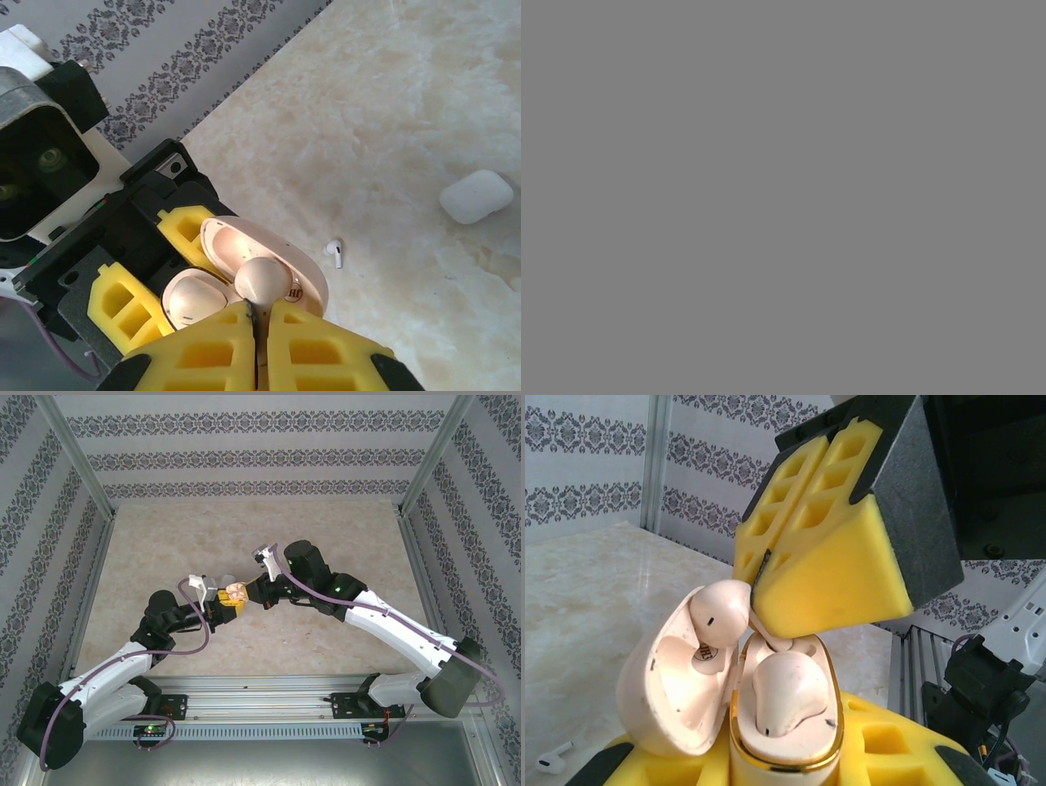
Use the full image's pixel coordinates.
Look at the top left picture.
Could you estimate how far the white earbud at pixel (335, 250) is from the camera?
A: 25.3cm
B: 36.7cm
B
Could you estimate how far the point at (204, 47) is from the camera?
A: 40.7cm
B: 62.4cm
B
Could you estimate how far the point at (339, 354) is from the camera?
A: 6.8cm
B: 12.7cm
A
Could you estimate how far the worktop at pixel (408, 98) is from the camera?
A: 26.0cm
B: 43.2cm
B
